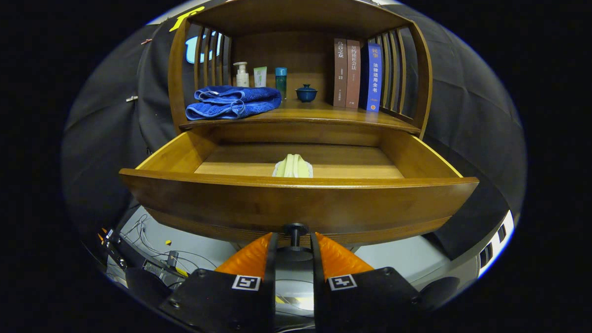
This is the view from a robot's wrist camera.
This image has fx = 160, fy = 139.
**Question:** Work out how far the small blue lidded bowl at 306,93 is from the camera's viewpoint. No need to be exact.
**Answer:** Looking through the camera, the small blue lidded bowl at 306,93 is about 0.44 m away.

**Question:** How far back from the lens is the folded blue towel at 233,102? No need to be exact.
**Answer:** The distance from the camera to the folded blue towel at 233,102 is 0.27 m.

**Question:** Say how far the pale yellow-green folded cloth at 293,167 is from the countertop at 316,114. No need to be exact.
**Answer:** A string stretched from the pale yellow-green folded cloth at 293,167 to the countertop at 316,114 would measure 0.14 m.

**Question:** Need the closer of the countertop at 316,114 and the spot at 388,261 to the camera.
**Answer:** Looking at the countertop at 316,114 and the spot at 388,261, what sits nearer the lens is the countertop at 316,114.

